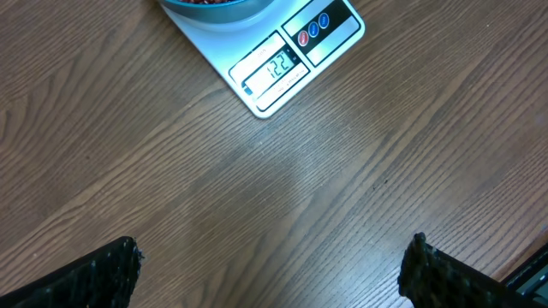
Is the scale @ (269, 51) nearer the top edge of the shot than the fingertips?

Yes.

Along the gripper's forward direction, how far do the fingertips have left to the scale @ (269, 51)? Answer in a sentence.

Looking down the gripper's axis, the fingertips are behind the scale by 0.233 meters.

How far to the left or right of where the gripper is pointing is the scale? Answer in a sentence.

Seen from the wrist camera, the scale is offset from the fingertips by 0.006 meters to the left.

